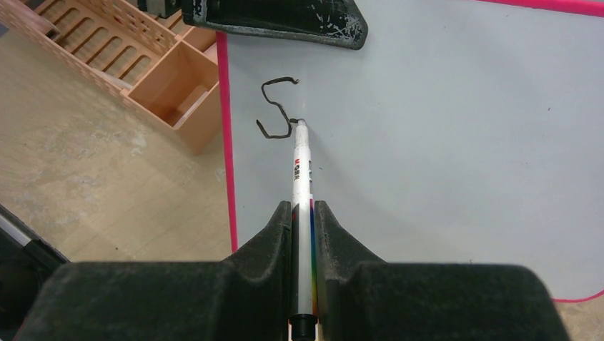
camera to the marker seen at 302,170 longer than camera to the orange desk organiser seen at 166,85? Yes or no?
No

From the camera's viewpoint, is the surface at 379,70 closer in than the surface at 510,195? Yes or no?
Yes

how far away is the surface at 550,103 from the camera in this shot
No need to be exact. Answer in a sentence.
The camera sees the surface at 550,103 at a depth of 19 centimetres.

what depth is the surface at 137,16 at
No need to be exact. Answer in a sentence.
The z-distance from the camera to the surface at 137,16 is 36 centimetres.

